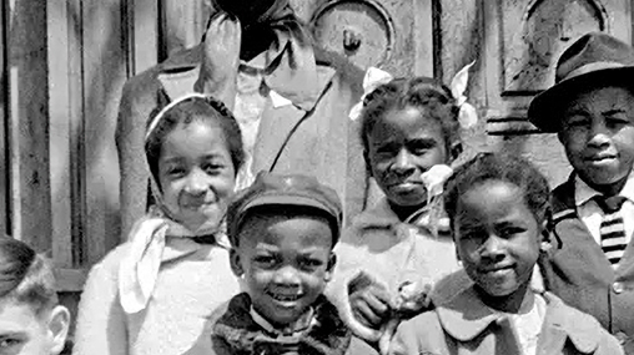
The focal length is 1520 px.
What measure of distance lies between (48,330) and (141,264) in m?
0.42

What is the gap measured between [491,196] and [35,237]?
6.44ft

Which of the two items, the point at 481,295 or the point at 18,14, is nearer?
the point at 481,295

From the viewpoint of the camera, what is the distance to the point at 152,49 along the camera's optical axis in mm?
4627

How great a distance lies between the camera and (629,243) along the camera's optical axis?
374 centimetres

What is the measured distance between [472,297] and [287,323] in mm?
419

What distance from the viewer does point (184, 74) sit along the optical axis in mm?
4053

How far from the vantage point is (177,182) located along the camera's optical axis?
3.52m

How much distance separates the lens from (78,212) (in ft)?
15.3

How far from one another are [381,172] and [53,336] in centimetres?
90

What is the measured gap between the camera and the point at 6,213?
4.87 m

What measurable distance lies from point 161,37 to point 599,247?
161 cm

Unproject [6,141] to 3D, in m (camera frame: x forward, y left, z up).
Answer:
(4.83, 0.99, 0.12)

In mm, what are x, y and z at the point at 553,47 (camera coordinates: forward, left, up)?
(4788, -736, 404)

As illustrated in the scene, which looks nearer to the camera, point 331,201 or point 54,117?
point 331,201

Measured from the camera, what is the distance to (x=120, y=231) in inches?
183

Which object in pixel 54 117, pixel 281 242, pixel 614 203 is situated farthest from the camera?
pixel 54 117

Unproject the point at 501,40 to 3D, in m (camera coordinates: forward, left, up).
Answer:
(4.79, -0.57, 0.43)

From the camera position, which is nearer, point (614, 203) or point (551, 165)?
point (614, 203)

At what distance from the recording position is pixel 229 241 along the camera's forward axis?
3517 mm

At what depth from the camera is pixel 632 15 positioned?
15.8ft

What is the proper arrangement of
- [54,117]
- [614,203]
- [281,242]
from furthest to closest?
[54,117] > [614,203] > [281,242]

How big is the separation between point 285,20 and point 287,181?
2.76 feet
